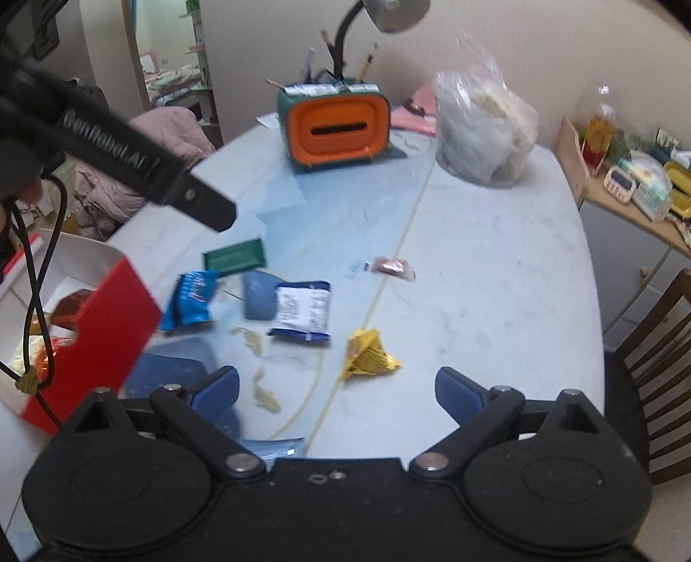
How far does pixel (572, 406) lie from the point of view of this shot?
7 cm
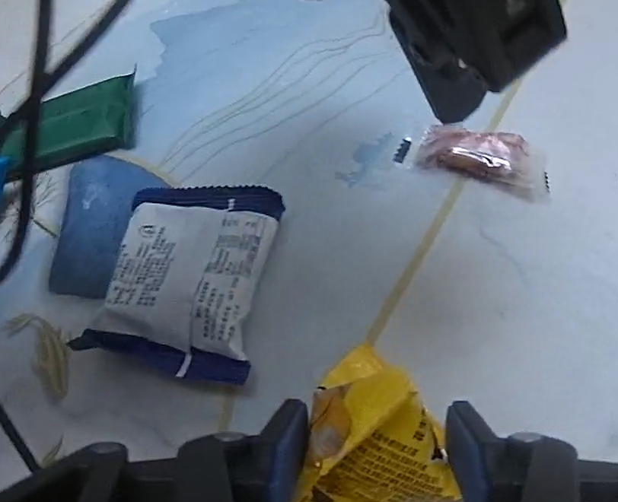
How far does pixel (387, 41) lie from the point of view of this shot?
29 cm
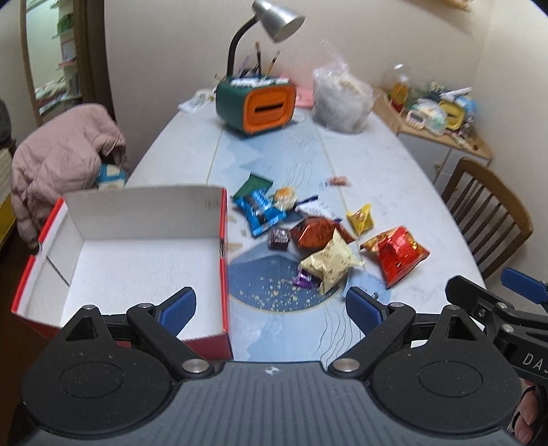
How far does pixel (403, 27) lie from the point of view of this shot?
75 cm
